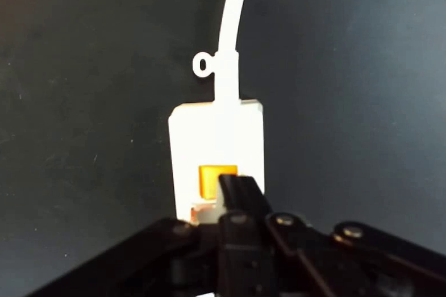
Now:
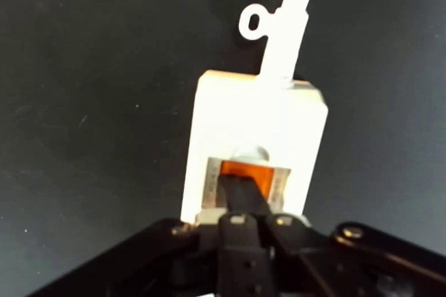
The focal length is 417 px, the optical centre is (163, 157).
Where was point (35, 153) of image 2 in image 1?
[64, 191]
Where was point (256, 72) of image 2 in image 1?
[212, 99]
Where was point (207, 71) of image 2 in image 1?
[178, 105]
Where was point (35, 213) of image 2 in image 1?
[71, 240]
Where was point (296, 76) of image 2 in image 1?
[242, 96]
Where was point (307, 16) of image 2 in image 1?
[238, 54]
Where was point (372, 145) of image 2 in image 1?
[314, 139]
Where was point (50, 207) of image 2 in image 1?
[81, 232]
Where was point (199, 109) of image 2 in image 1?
[169, 132]
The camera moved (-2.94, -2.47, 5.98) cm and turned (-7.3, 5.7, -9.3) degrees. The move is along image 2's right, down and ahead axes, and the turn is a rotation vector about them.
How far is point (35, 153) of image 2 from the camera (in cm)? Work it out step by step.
Match in image 1: (64, 191)
Lens distortion: small
Without the rotation = (64, 191) rotated by (7.3, -5.7, 9.3) degrees = (19, 118)
Shift in y = 118 - 153 = -35 px
Pixels from centre = 118 - 157 = -39 px
Depth = (focal length · move down - pixels from centre · move ahead) / shift = (417 · (-2.47) - (-39) · 5.98) / (-35) = (-1029.99 - (-233.22)) / (-35) = -796.77 / (-35) = 22.8 cm
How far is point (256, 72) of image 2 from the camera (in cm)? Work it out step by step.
Match in image 1: (212, 99)
Lens distortion: small
Without the rotation = (212, 99) rotated by (7.3, -5.7, 9.3) degrees = (184, 50)
Shift in x = 184 - 256 = -72 px
Pixels from centre = 184 - 163 = 21 px
Depth = (focal length · move right - pixels from centre · move ahead) / shift = (417 · (-2.94) - 21 · 5.98) / (-72) = (-1225.98 - 125.58) / (-72) = -1351.56 / (-72) = 18.8 cm
